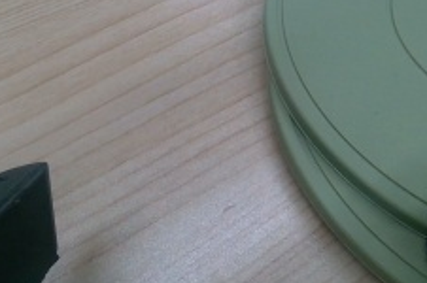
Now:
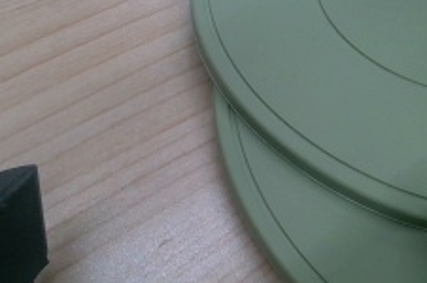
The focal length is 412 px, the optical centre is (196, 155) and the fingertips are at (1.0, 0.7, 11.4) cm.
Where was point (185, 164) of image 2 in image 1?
[243, 140]
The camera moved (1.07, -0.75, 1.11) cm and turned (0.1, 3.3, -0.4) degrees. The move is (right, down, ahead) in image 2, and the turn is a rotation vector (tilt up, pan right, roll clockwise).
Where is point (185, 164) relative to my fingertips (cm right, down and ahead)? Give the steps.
In image 1: (243, 140)
Lens distortion: small
Corrected for the turn = (243, 140) rotated by (-0.1, -3.3, 0.4) degrees = (219, 141)
Shift in x = 219 - 185 = 34 px
Pixels from centre = 219 - 196 = 23 px
Depth = (focal length * move right - pixels from centre * move ahead) / shift = (412 * 1.07 - 23 * 1.11) / 34 = (440.84 - 25.53) / 34 = 415.31 / 34 = 12.2 cm
Right of the camera = (x - centre x) * depth / focal length = (185 - 196) * 12.2 / 412 = -0.3 cm
Down from the camera = (y - centre y) * depth / focal length = (164 - 155) * 12.2 / 412 = 0.3 cm
Offset = (right, down, depth) - fingertips = (-0.3, 0.3, 12.2) - (1.0, 0.7, 11.4) = (-1.3, -0.4, 0.8) cm
Would the fingertips close on that exact spot? maybe
